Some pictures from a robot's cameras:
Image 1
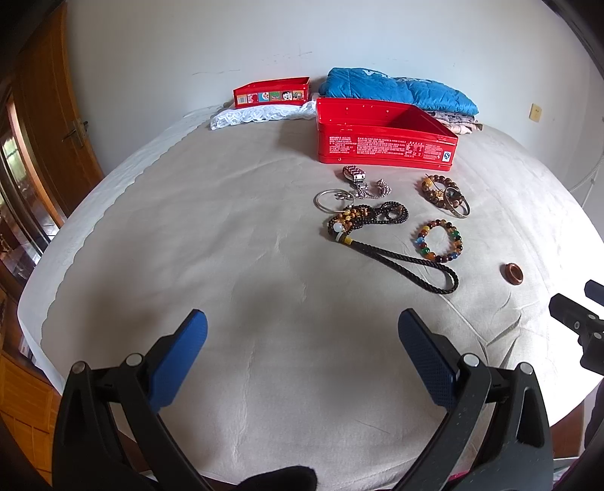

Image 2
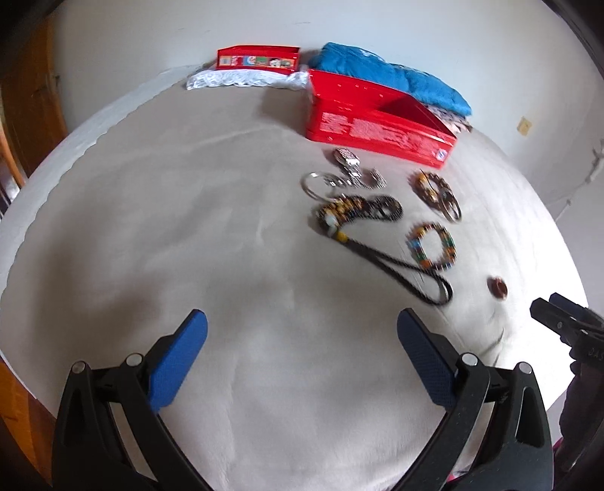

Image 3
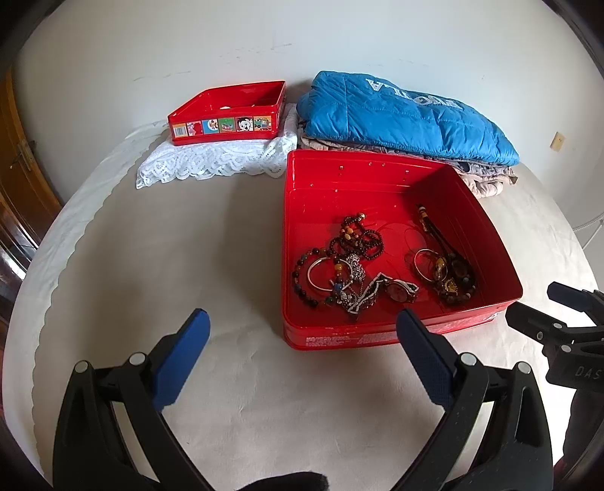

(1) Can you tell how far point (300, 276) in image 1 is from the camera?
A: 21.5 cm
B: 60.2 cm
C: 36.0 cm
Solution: A: 21.5 cm
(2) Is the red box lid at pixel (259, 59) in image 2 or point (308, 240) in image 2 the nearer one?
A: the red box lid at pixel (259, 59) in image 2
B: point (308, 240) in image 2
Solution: B: point (308, 240) in image 2
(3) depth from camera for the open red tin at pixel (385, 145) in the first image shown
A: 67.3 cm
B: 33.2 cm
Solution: B: 33.2 cm
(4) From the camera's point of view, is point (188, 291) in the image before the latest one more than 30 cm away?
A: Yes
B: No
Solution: B: No
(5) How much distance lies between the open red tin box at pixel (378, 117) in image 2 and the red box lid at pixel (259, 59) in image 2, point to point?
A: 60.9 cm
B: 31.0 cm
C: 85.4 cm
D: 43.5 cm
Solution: D: 43.5 cm
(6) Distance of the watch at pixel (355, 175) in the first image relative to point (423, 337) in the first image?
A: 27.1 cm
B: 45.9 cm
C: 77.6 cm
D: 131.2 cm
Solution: A: 27.1 cm
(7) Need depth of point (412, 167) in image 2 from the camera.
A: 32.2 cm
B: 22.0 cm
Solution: A: 32.2 cm
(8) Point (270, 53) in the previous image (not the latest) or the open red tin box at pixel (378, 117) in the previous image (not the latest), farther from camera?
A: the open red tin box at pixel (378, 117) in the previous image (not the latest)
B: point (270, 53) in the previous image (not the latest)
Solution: B: point (270, 53) in the previous image (not the latest)
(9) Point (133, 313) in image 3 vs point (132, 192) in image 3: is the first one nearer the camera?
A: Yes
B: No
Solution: A: Yes
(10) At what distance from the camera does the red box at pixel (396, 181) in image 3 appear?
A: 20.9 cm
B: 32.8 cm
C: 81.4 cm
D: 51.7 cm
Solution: B: 32.8 cm
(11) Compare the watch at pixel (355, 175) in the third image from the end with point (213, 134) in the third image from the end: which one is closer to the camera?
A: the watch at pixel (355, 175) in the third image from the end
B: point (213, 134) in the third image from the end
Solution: A: the watch at pixel (355, 175) in the third image from the end
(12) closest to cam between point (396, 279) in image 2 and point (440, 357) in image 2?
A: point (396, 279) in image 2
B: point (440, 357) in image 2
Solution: B: point (440, 357) in image 2
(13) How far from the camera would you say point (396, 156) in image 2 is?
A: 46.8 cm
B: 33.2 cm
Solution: B: 33.2 cm
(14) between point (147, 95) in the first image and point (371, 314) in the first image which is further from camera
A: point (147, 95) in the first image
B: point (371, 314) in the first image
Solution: A: point (147, 95) in the first image
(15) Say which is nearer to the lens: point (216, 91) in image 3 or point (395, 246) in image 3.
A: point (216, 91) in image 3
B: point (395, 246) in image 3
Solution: B: point (395, 246) in image 3
